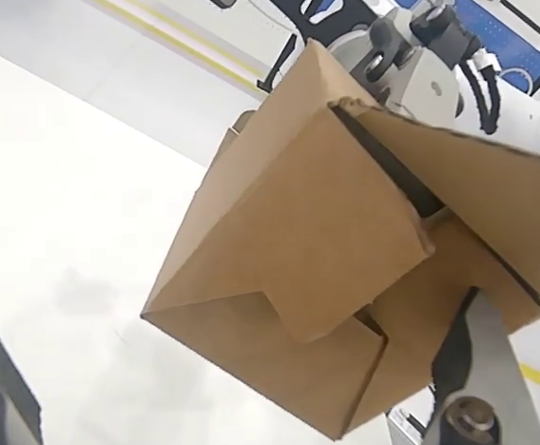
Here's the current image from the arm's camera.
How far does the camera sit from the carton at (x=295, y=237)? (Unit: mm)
roughly 114 mm
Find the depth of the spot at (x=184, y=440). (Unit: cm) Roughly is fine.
roughly 33 cm
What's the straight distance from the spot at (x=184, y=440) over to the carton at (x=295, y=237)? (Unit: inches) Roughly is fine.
roughly 11 in
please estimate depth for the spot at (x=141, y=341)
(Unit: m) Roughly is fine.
roughly 0.37 m
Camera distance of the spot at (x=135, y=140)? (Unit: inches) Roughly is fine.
roughly 24 in
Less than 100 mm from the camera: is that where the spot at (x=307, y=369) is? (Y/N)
N
